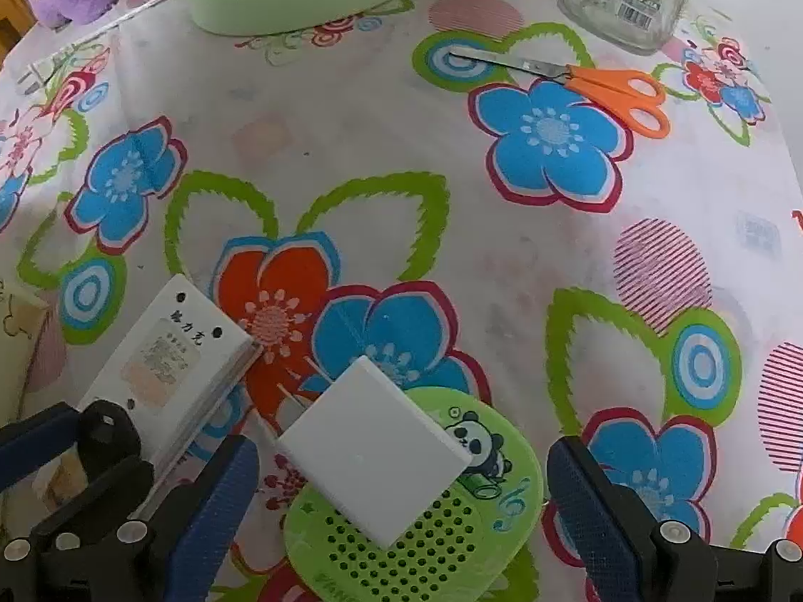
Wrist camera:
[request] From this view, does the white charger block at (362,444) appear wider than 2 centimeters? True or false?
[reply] True.
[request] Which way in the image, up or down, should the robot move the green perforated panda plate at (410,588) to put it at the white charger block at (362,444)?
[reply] Up.
